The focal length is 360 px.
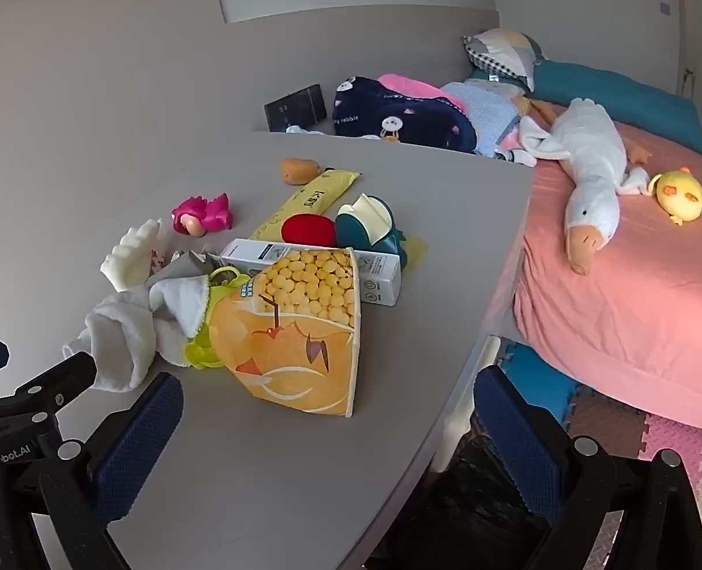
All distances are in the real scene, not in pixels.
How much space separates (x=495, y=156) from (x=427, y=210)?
24.04 inches

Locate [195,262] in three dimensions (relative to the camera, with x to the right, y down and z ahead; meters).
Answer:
(-0.125, -0.018, 0.267)

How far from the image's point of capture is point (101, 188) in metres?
0.403

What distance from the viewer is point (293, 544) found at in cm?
14.2

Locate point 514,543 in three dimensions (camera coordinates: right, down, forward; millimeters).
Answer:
(393, 605, 602)

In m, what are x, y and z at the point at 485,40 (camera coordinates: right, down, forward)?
(0.722, -1.248, 1.415)

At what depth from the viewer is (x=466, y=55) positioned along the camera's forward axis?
1495 millimetres

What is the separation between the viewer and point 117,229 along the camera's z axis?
0.401 meters

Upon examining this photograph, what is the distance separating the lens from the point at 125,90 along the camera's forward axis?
375 mm

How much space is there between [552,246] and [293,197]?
0.633m

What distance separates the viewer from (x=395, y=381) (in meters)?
0.208

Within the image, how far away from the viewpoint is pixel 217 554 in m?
0.137

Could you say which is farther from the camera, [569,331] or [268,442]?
[569,331]

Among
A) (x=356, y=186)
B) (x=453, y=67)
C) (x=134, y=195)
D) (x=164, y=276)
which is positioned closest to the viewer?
(x=164, y=276)

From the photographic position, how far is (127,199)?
0.447m

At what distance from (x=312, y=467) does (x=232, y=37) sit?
0.642m

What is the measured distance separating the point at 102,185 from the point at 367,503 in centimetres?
50.7

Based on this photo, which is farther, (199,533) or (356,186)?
(356,186)

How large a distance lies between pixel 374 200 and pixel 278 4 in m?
0.578

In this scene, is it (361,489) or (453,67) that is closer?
(361,489)

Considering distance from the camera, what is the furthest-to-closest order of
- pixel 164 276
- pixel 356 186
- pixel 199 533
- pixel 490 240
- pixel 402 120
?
pixel 402 120
pixel 356 186
pixel 490 240
pixel 164 276
pixel 199 533

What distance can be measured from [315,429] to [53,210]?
45.0cm

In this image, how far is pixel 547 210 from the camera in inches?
30.05
